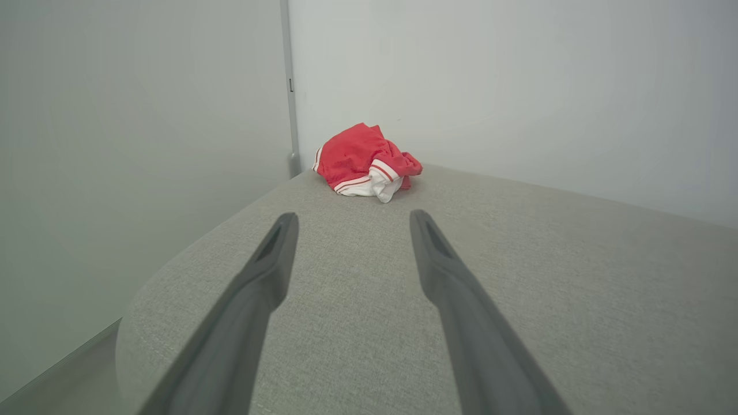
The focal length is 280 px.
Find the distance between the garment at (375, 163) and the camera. 40.0 centimeters
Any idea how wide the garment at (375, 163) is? 11.5 centimeters
